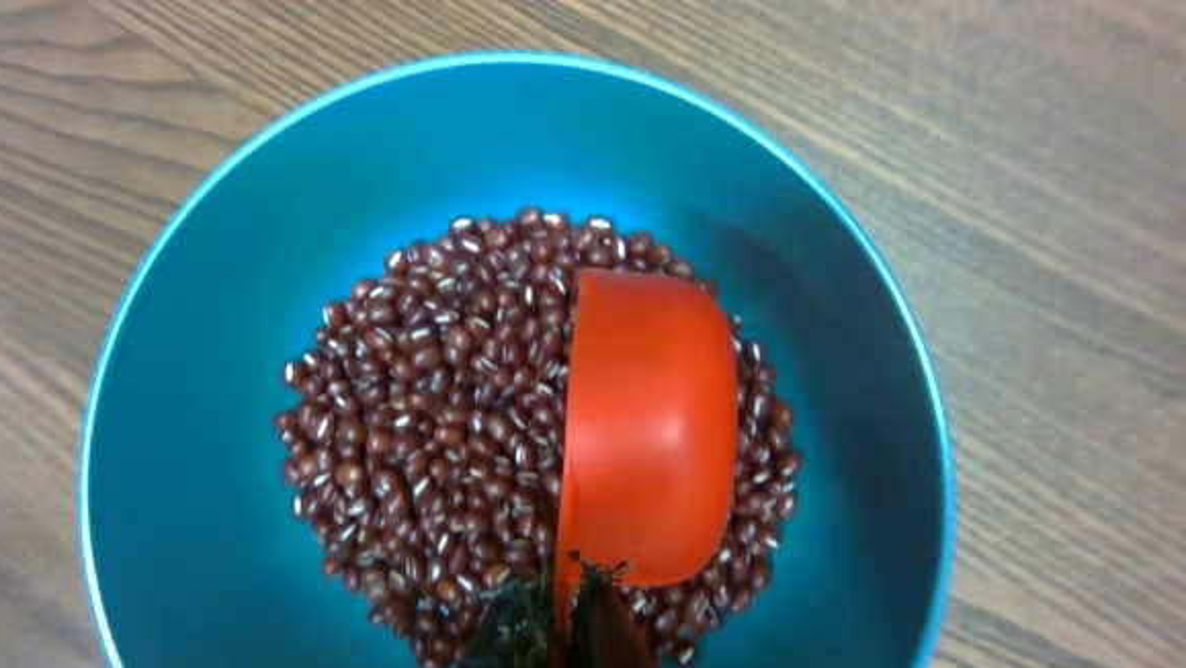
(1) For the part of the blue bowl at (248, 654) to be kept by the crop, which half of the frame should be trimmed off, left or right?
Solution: Right
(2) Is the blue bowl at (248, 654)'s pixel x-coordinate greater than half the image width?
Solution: No
